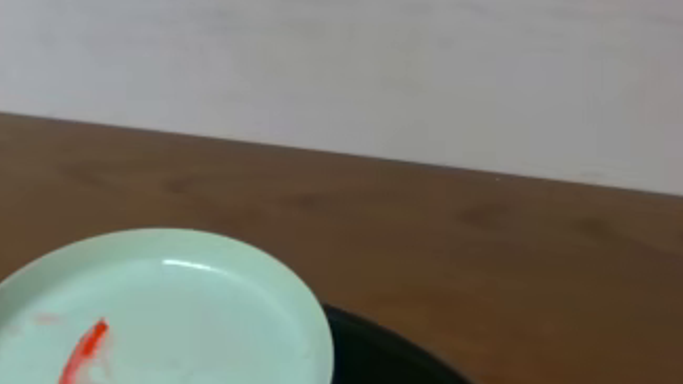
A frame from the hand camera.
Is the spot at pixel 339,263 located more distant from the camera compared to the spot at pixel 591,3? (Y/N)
N.
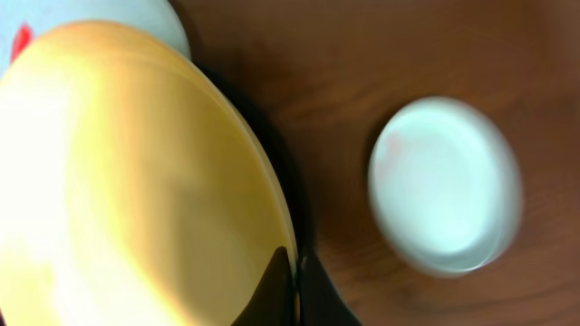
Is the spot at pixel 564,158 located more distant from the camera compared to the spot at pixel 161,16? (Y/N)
Y.
